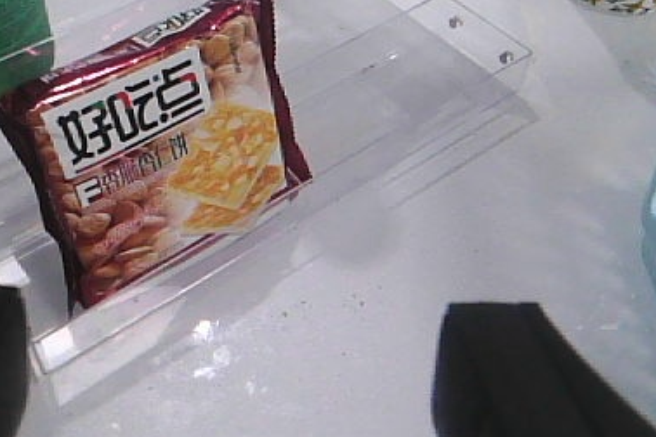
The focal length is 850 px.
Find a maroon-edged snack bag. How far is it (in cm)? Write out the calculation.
Position in the image: (157, 144)
Edge pixels: (40, 202), (281, 91)
Apparent size = √((281 - 40)² + (202 - 91)²) = 265 px
Actual size ≈ 13.4 cm
Distance from the camera = focal length × actual size / apparent size = 850 × 13.4 / 265 = 43.0 cm
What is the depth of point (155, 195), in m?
0.409
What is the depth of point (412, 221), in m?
0.481
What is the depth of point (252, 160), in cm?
44.0
